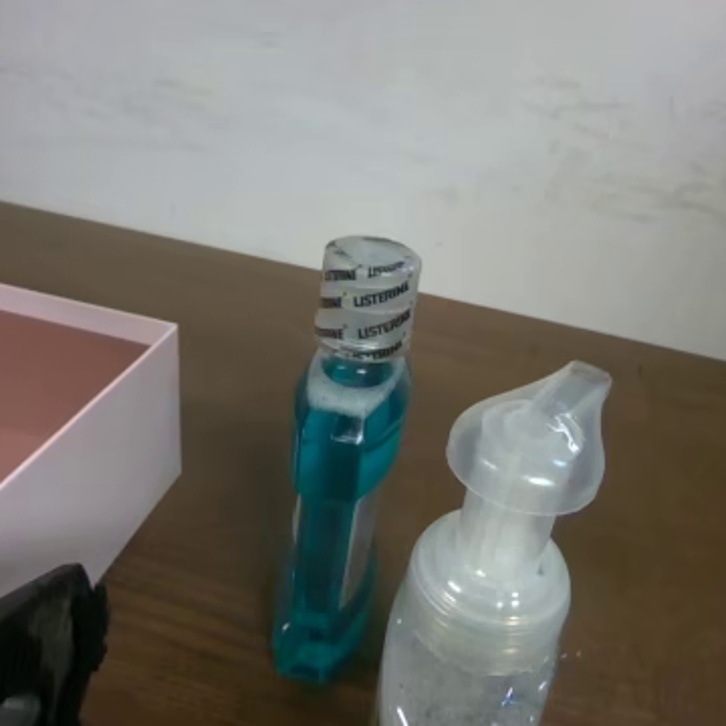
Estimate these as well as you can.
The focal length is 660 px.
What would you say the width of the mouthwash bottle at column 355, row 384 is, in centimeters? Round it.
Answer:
3 centimeters
